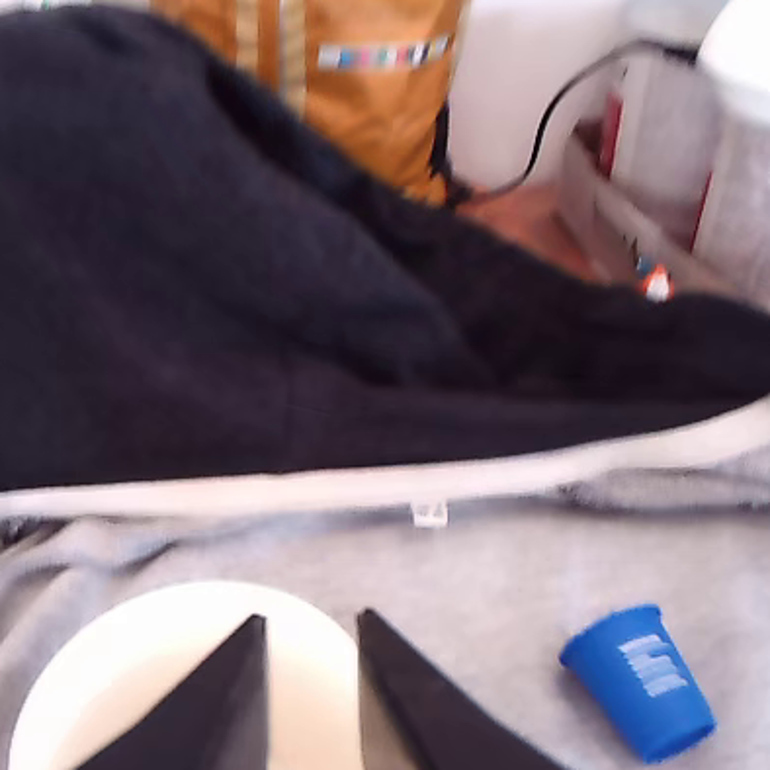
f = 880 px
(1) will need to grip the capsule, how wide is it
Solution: 27 mm
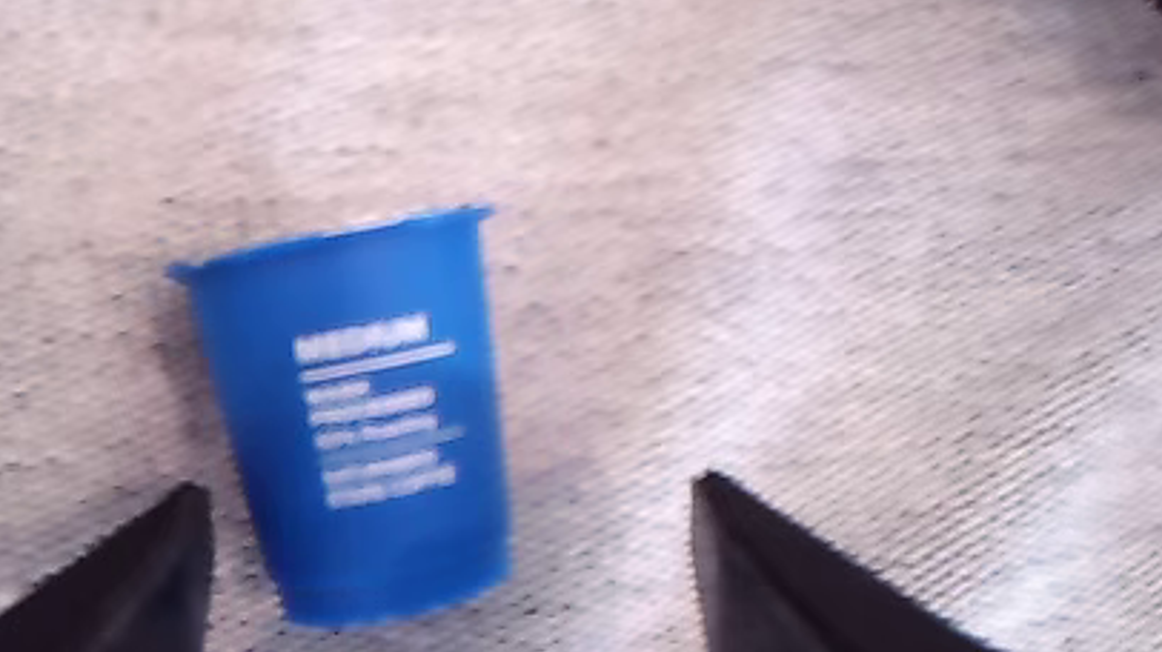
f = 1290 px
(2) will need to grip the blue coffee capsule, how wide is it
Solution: 26 mm
